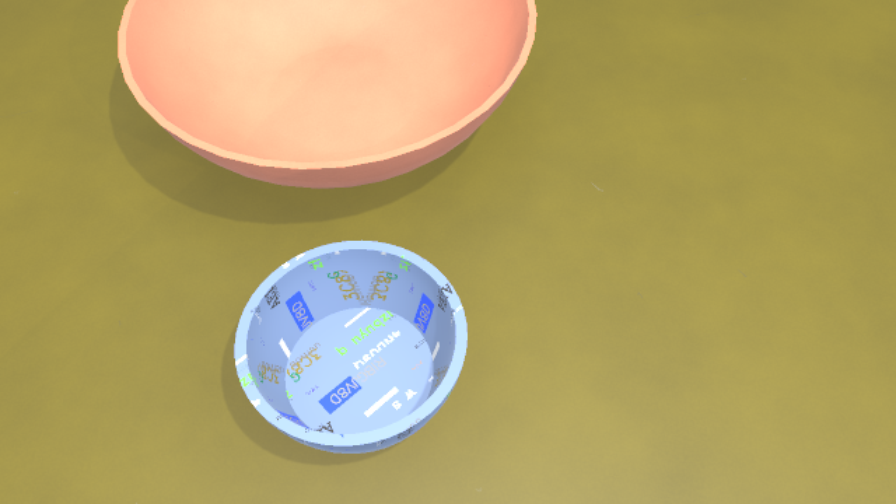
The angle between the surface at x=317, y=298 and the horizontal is 70 degrees.
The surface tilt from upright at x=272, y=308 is 13 degrees.
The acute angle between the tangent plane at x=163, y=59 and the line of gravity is 30 degrees.
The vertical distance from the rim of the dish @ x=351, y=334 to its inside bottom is 27 millimetres.
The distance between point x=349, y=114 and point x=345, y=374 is 125 millimetres.
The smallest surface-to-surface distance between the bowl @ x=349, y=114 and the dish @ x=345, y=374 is 22 millimetres.
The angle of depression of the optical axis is 55 degrees.
